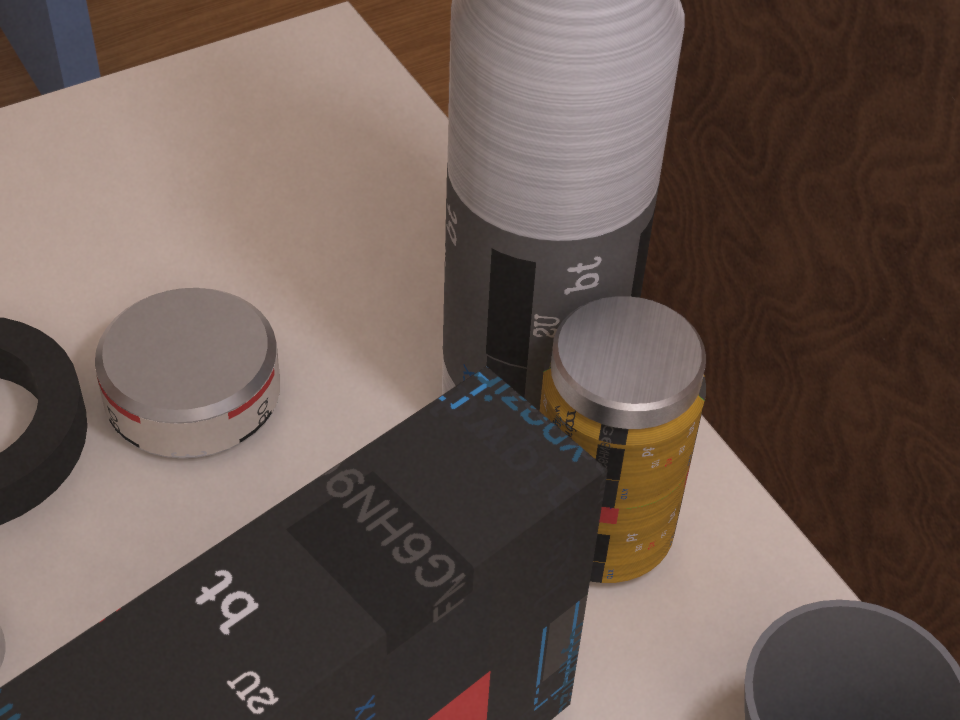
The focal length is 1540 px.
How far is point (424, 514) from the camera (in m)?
0.507
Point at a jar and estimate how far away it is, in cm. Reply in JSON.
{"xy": [629, 420], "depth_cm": 59.7}
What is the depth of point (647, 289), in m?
1.285
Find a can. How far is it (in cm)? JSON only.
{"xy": [188, 372], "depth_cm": 71.3}
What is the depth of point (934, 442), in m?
1.011
